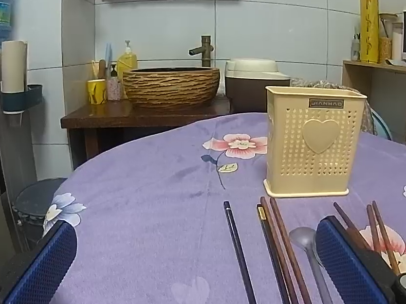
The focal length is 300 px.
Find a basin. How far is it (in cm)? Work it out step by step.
Position in the image: (170, 85)
Edges: (170, 68), (171, 110)
Size in the image = √((171 - 170)² + (110 - 68)²) = 42 px
Real size ≈ 14.6 cm
Depth = focal length · real size / size in the image = 300 · 14.6 / 42 = 104.3 cm
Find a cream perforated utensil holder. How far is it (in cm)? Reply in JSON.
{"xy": [313, 142], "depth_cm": 39.0}
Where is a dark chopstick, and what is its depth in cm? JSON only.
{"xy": [244, 277], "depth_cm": 26.2}
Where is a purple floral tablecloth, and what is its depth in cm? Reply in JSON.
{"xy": [157, 247], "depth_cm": 30.9}
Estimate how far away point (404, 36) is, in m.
0.999
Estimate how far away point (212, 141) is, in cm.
67.2
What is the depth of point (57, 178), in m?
1.089
